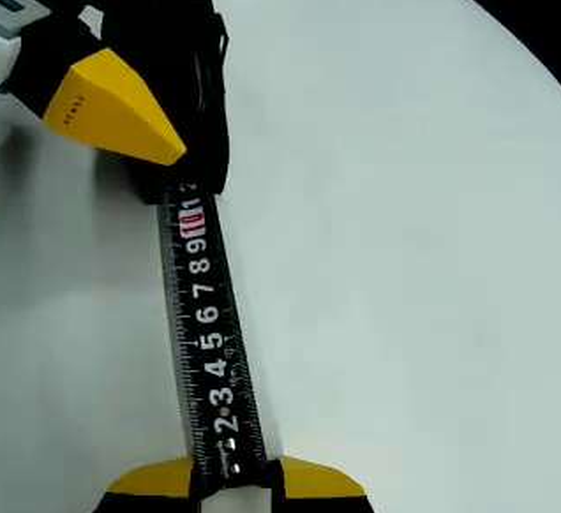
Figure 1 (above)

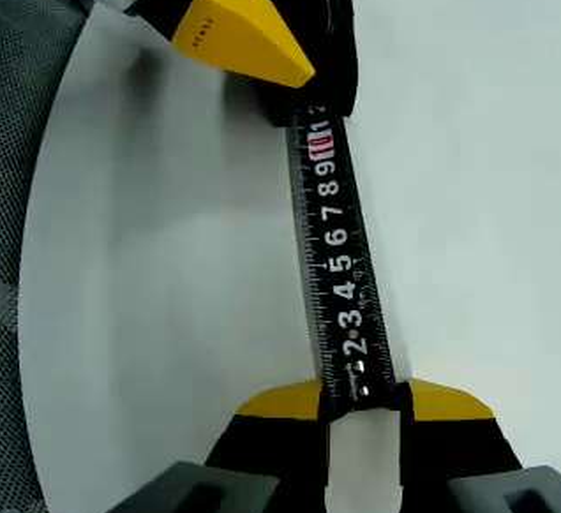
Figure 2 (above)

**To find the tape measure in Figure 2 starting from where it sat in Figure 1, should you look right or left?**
Right

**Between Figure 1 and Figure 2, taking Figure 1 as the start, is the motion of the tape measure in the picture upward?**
Yes

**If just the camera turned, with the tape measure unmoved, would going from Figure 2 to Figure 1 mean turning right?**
Yes

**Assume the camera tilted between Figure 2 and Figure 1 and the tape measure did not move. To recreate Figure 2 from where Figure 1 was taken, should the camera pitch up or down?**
Down

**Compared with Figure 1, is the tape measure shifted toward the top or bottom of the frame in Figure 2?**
Top

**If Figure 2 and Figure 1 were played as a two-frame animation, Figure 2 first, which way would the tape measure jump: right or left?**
Left

